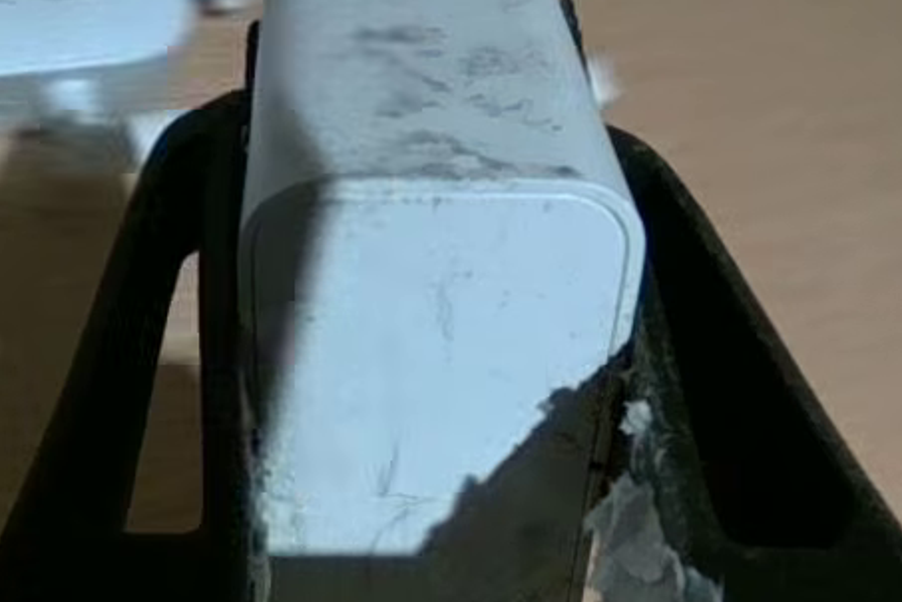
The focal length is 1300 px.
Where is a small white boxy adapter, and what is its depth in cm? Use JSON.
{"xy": [437, 307], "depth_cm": 9.6}
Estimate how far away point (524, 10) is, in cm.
11.3
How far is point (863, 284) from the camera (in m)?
0.392
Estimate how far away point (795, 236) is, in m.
0.394
